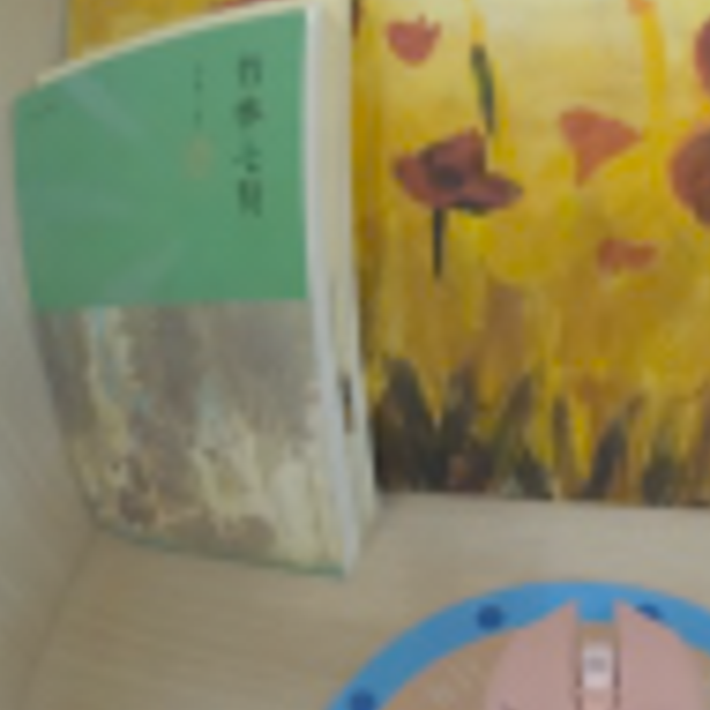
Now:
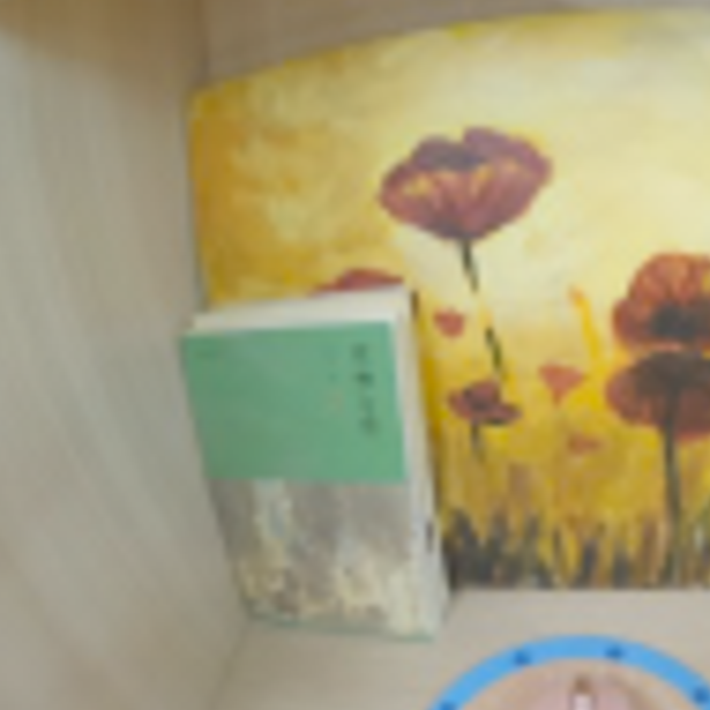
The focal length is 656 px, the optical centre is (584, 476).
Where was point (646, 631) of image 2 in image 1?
[695, 582]
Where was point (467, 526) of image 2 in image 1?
[410, 389]
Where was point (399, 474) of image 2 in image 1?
[295, 285]
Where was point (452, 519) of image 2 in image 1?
[386, 375]
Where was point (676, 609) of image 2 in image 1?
out of view
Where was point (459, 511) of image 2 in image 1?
[399, 362]
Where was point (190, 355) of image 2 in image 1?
[21, 123]
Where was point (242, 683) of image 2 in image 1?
[74, 631]
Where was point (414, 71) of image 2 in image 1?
out of view
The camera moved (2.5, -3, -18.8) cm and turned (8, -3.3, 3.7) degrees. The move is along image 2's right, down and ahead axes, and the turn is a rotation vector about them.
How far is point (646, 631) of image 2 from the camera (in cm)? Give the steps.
Same point in image 1: (695, 582)
Lens distortion: small
Corrected for the turn = (695, 582) rotated by (-8, 3.3, -3.7) degrees = (749, 672)
Shift in x = 749 - 646 = 103 px
Pixels from centre = 749 - 584 = 165 px
Depth = (focal length * move right - pixels from centre * move ahead) / shift = (656 * 2.5 - 165 * (-18.8)) / 103 = (1640 - (-3102)) / 103 = 4742 / 103 = 46.0 cm
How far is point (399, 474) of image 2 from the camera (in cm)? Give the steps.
Same point in image 1: (295, 285)
Lens distortion: too large to triangulate
Estimated depth ≈ 41.2 cm
